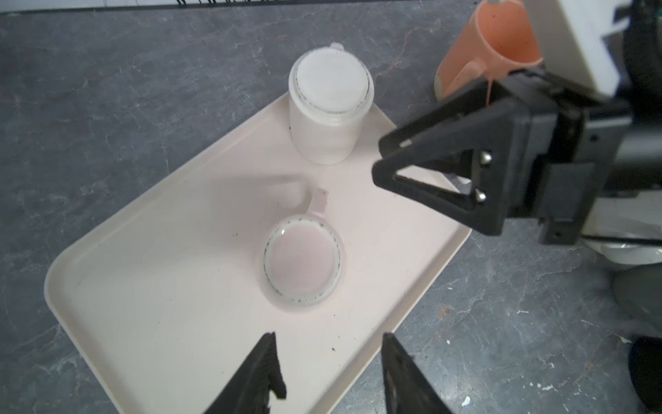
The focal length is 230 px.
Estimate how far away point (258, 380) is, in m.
0.07
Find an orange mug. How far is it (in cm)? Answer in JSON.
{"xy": [481, 50], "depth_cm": 24.3}
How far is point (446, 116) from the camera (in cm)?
16.3
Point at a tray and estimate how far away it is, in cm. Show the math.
Location: (162, 308)
Endpoints: (183, 165), (345, 391)
Apparent span = sqrt((345 - 183)^2 + (391 - 165)^2) = 278 px
Real span: about 27.3 cm
Distance from the camera = focal length * real span / apparent span = 230 * 27.3 / 278 = 22.6 cm
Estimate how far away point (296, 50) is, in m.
0.32
